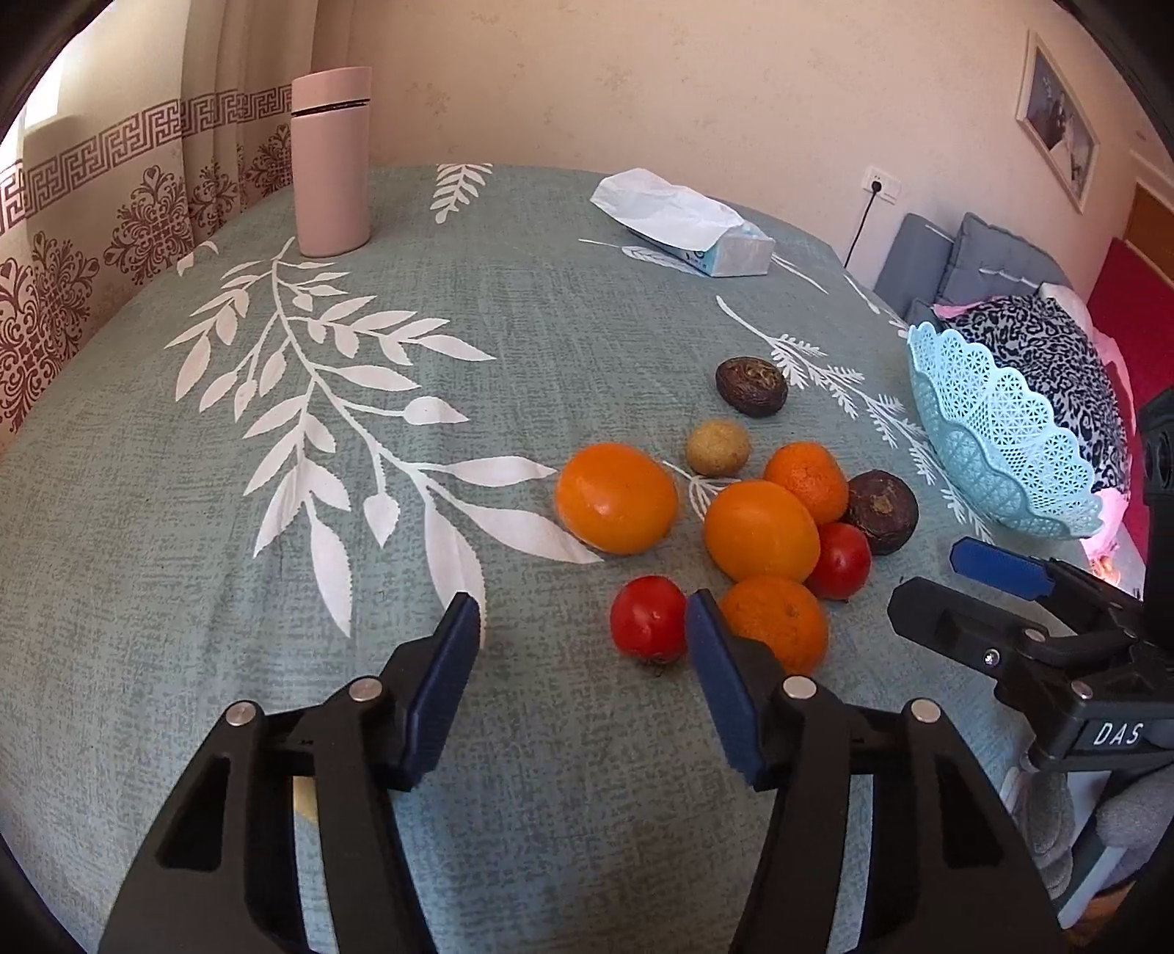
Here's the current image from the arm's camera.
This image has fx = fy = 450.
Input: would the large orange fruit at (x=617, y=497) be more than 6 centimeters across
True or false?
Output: False.
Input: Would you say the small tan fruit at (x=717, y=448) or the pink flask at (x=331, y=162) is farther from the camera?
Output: pink flask
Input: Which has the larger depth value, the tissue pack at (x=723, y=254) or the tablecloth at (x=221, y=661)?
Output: tissue pack
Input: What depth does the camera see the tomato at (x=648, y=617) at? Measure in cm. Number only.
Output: 12.2
